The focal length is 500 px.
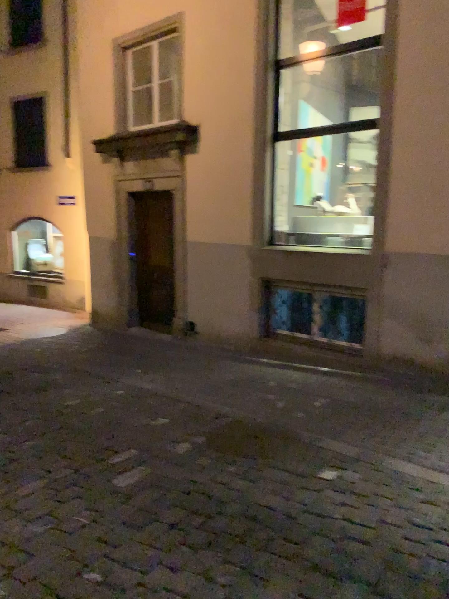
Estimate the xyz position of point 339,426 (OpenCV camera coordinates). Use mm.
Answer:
(910, 1047, 3910)

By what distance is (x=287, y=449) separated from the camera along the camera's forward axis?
3504 mm

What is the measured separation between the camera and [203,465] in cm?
326

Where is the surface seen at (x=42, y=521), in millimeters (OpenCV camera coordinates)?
(-944, 1190, 2582)

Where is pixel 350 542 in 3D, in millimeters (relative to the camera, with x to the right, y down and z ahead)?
(600, 1179, 2342)

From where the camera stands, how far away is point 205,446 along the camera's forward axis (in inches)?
141

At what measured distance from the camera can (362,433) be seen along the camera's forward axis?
12.3ft

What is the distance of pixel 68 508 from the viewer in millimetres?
2717

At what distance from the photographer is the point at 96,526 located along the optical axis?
2529 millimetres

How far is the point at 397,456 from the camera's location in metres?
3.35

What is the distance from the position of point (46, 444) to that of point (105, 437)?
0.42 metres

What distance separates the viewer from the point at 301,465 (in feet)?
10.6

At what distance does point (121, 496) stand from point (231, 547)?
0.81 m

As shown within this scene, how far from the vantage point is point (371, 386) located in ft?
15.9

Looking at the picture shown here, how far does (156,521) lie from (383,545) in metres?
1.12
